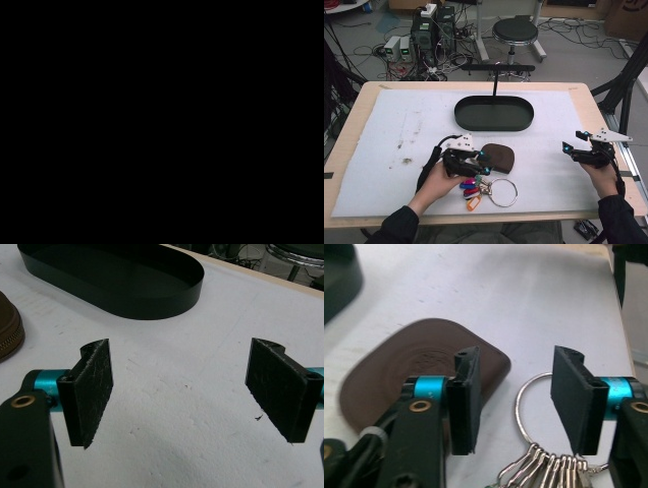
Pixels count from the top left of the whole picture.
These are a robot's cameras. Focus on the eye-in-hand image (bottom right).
How far off is the pouch at (409, 364) from the keys at (549, 465)?
a. 5.5 centimeters b. 11.7 centimeters c. 2.6 centimeters
b.
Pixel (546, 289) vs the pouch at (409, 364): is the first one farther from the camera?
a. No b. Yes
b.
Find the distance between the keys at (549, 465) and the camera.
a. 4.2 centimeters b. 16.1 centimeters c. 8.2 centimeters
b.
How much distance separates the camera from pixel (571, 346)?
a. 38.4 centimeters b. 23.9 centimeters
b.
Estimate the real-world distance between pixel (546, 289) and pixel (526, 261).
a. 7.1 centimeters b. 4.2 centimeters
a.
Assess if pixel (526, 261) is at a larger distance from the camera than pixel (590, 431).
a. No b. Yes
b.
